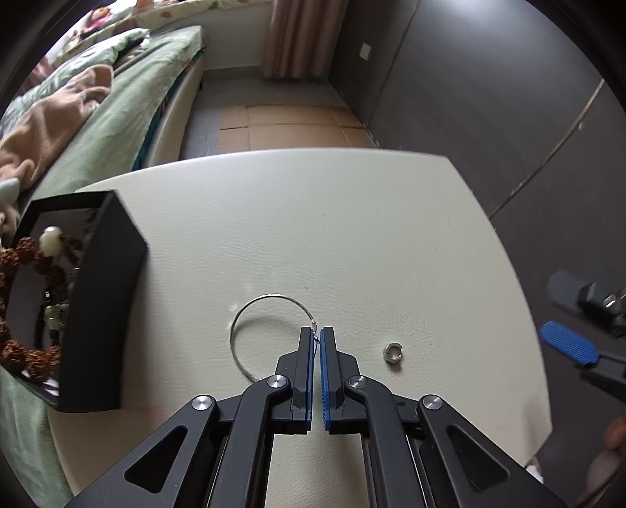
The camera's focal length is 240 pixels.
Query: Could you figure out which of the spot at pixel (325, 258) and the spot at pixel (290, 422) is farther away? Reply in plain English.
Result: Out of the spot at pixel (325, 258) and the spot at pixel (290, 422), the one further from the camera is the spot at pixel (325, 258).
Query: Which one is closer up, the spot at pixel (438, 259) or the spot at pixel (209, 326)? Reply in plain English.
Result: Of the spot at pixel (438, 259) and the spot at pixel (209, 326), the shallower in depth is the spot at pixel (209, 326).
Query: Looking at this photo, what's the depth of the spot at pixel (191, 360) (meters)? A rough figure will do. Reply in plain English.
Result: In camera coordinates, the spot at pixel (191, 360) has a depth of 0.12 m.
